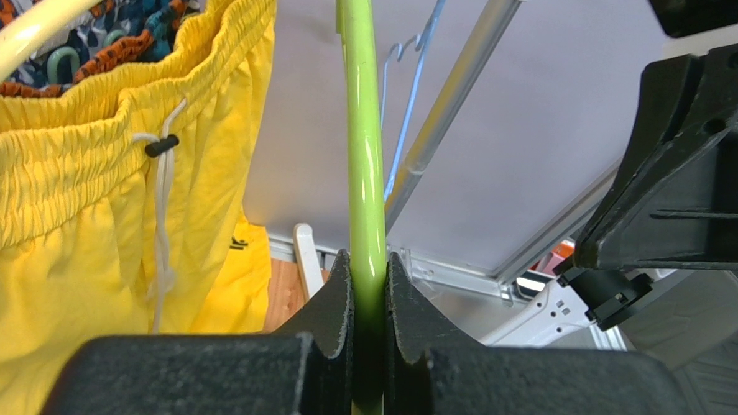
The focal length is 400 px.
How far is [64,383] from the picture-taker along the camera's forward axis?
3.3 cm

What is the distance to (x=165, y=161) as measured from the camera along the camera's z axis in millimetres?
263

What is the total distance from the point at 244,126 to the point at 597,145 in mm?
501

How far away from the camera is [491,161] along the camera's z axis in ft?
2.04

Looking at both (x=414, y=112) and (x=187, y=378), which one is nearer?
(x=187, y=378)

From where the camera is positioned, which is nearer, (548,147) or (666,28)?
(666,28)

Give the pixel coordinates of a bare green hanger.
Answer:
(364, 161)

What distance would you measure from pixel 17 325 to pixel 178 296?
288mm

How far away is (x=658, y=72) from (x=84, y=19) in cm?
34.5

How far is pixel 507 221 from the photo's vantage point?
71.8cm

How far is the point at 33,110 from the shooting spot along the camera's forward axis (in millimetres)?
178

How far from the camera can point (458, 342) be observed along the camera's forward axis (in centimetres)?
7.7

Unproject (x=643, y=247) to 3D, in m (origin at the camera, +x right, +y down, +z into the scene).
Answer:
(0.119, 0.017, 0.172)

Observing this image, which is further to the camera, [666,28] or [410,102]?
[410,102]

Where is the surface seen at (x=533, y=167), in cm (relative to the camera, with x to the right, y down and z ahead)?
(25.8, -6.3, 62.7)

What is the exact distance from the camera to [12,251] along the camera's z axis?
171 mm

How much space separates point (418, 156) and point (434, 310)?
0.27 meters

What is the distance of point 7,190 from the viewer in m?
0.16
